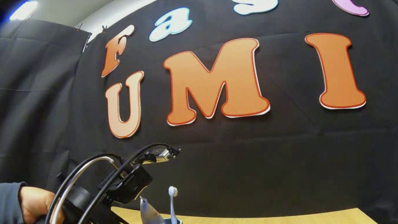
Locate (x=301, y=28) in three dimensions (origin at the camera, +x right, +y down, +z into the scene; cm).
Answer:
(32.8, -35.6, 52.3)

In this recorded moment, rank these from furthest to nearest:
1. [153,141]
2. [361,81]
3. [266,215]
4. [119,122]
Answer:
[119,122]
[153,141]
[266,215]
[361,81]

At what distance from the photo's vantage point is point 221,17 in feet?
2.194

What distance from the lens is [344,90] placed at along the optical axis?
43.5 centimetres

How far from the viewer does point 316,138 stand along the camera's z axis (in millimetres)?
461

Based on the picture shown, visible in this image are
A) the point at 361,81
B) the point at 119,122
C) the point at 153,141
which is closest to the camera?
the point at 361,81

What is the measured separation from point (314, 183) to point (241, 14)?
737 mm

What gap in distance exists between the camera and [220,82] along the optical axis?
0.606m

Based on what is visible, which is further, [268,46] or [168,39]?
[168,39]

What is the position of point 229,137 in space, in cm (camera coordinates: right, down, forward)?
(9.6, 9.0, 57.4)

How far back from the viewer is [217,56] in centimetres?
63.1

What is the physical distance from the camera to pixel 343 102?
1.416ft

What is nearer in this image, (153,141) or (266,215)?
(266,215)

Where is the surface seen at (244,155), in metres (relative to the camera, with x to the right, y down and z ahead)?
(0.139, 0.151, 0.549)

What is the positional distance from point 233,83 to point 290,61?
0.663ft

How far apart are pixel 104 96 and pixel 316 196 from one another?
103.9cm

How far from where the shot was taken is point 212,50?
647 millimetres

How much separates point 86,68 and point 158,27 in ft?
1.783

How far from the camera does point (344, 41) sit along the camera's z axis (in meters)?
0.447

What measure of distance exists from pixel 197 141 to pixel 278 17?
0.602 metres

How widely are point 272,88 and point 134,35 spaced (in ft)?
2.545

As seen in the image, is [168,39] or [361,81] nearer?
[361,81]

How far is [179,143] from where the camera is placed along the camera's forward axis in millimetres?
650
